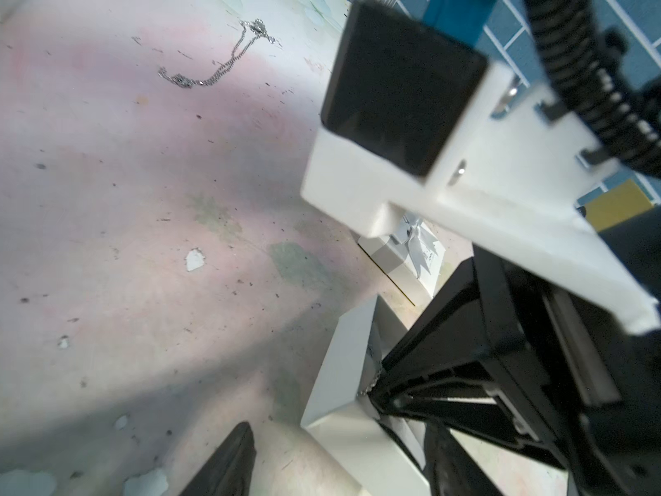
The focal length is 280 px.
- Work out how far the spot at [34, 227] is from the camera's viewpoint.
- Estimated at 118 millimetres.
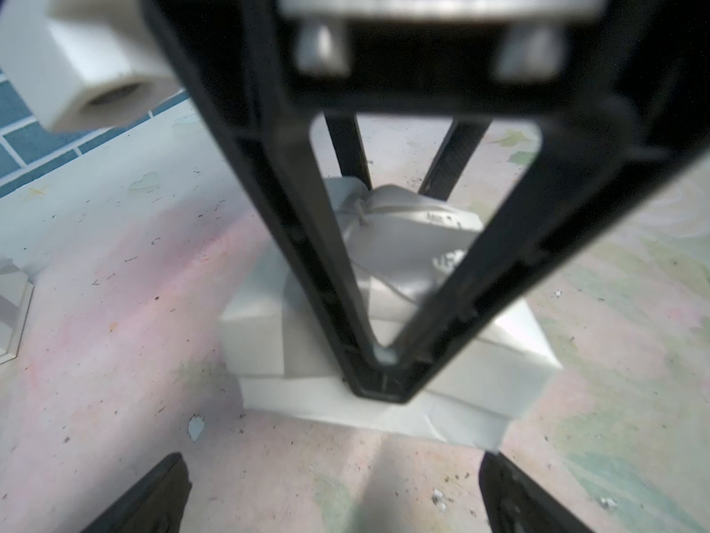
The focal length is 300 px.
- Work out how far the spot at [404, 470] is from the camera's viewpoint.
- Estimated at 133 millimetres.
